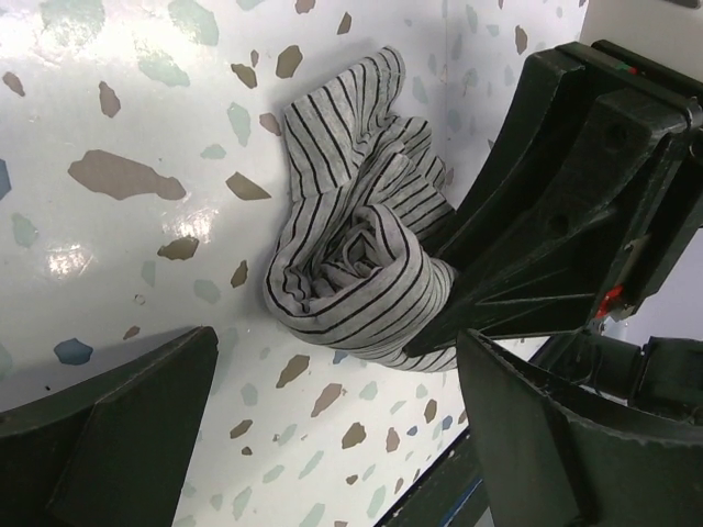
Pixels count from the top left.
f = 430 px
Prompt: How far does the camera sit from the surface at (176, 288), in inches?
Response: approx. 5.5 inches

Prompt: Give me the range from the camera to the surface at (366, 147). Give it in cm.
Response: approx. 17.6 centimeters

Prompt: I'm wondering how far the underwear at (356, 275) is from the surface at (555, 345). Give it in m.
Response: approx. 0.370 meters

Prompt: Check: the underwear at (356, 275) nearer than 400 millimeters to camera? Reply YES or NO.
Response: YES

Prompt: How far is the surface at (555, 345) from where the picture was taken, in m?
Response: approx. 0.458 meters

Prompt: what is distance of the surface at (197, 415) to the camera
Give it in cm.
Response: approx. 12.9 centimeters

